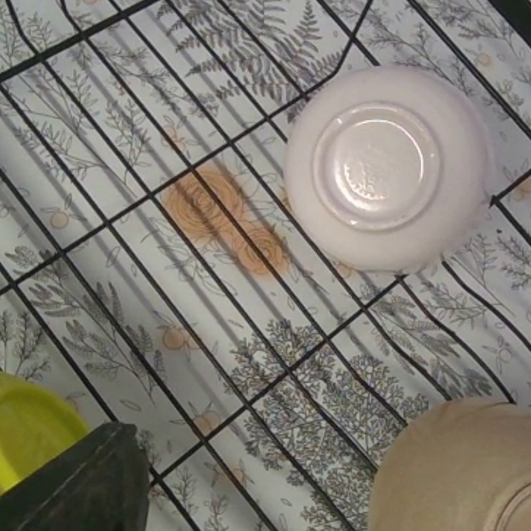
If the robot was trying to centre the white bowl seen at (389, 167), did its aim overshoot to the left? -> Yes.
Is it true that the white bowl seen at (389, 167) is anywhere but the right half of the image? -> No.
